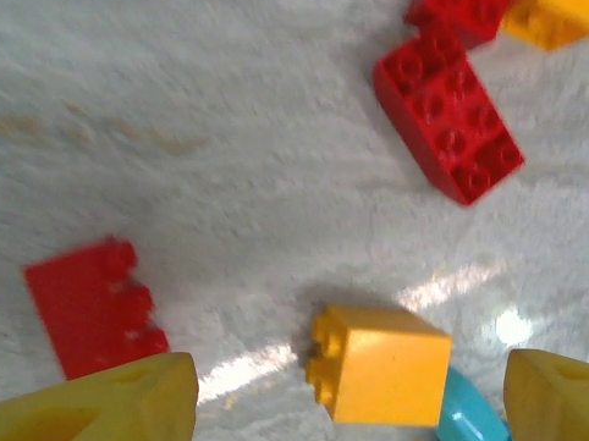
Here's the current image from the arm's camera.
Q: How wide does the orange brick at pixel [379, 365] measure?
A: 1.9 inches
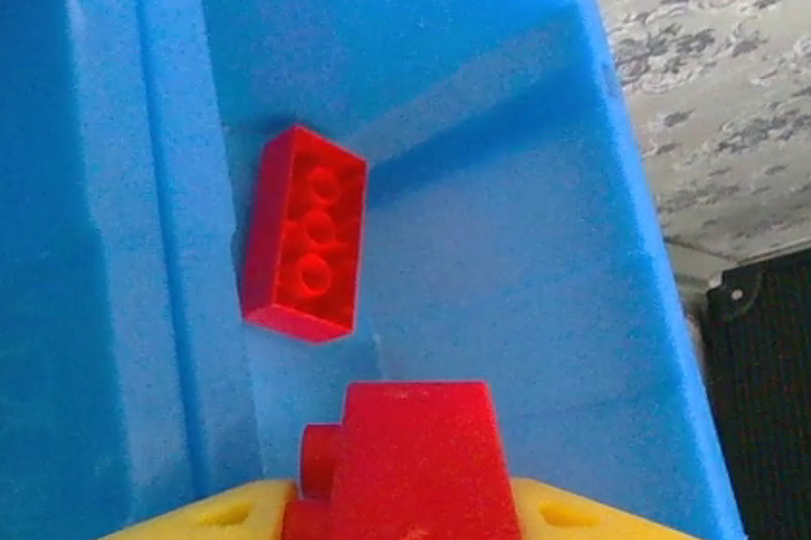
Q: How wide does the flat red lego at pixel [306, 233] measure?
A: 1.4 inches
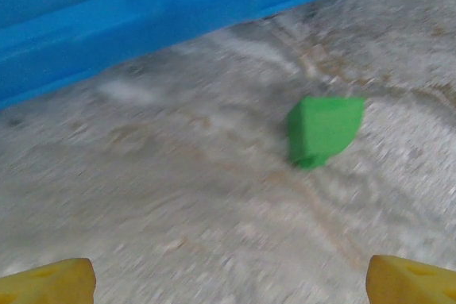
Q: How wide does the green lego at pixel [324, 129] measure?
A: 1.5 inches
